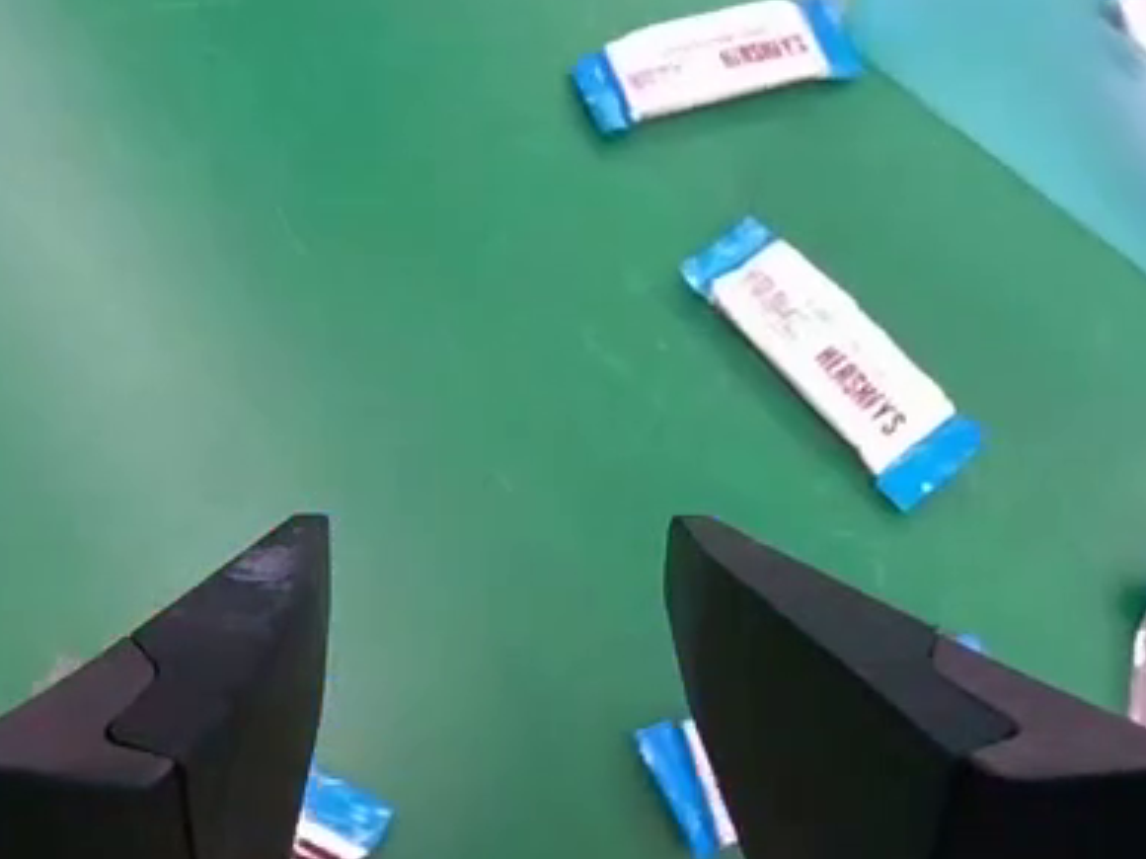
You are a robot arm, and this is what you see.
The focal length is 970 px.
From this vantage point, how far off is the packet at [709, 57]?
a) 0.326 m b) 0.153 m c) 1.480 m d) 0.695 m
a
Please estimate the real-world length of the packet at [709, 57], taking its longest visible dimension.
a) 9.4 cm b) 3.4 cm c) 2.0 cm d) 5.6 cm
a
